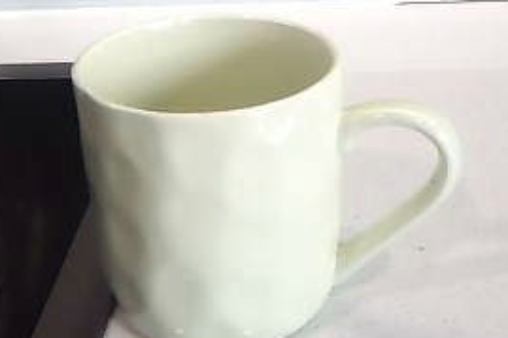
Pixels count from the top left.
If the robot grabbed at the view's centre and missed the handle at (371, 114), which way should the next attempt move, left or right? right
Which side of the frame should the arm head for if it wants to touch the handle: right or left? right
